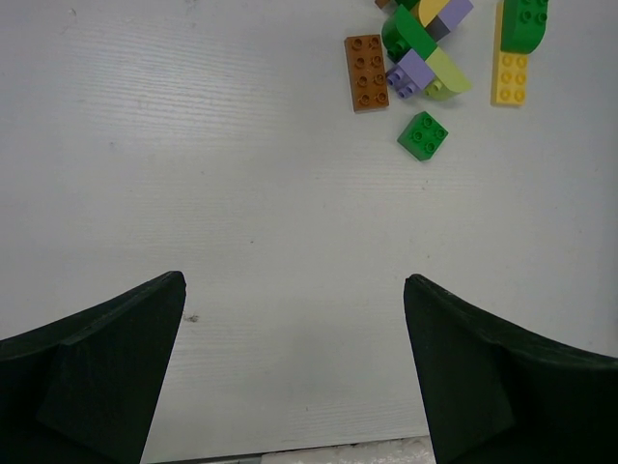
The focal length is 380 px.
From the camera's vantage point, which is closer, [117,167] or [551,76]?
[117,167]

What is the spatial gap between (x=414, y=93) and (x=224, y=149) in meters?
0.185

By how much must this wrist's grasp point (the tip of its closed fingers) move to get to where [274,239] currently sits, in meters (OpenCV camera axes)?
(-0.022, -0.016, 0.194)

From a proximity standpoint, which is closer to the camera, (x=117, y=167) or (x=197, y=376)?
(x=117, y=167)

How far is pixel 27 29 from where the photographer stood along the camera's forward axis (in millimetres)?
290

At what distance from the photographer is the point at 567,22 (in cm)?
37.7

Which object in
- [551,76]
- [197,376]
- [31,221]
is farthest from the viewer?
[551,76]

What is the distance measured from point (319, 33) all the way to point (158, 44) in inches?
5.39

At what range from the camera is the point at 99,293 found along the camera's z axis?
1.052ft

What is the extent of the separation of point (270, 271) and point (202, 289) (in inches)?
2.48

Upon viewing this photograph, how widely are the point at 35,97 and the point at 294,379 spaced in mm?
327

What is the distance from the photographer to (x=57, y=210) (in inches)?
12.10

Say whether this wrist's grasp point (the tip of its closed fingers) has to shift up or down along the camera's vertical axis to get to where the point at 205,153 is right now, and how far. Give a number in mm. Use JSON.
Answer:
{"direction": "up", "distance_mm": 90}

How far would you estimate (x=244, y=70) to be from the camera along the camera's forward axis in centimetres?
32.3

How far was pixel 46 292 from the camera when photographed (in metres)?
0.313

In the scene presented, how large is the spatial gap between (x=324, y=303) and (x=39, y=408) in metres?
0.299

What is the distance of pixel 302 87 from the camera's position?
33.4 centimetres

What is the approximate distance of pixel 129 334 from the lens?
0.104m

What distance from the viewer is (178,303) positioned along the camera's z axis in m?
0.143

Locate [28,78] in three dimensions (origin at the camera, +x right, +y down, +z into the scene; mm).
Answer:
(-218, -125, 294)

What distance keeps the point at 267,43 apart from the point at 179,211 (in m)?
0.164

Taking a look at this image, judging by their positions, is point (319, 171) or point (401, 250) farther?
point (401, 250)

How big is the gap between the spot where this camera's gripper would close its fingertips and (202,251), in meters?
0.202

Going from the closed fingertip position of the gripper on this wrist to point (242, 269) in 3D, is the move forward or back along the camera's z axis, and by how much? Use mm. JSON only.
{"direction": "forward", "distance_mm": 192}

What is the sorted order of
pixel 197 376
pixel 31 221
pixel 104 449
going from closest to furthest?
pixel 104 449 → pixel 31 221 → pixel 197 376

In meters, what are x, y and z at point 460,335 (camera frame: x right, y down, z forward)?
(0.039, 0.024, 0.094)

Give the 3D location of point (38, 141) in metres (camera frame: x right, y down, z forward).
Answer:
(-0.214, -0.077, 0.299)
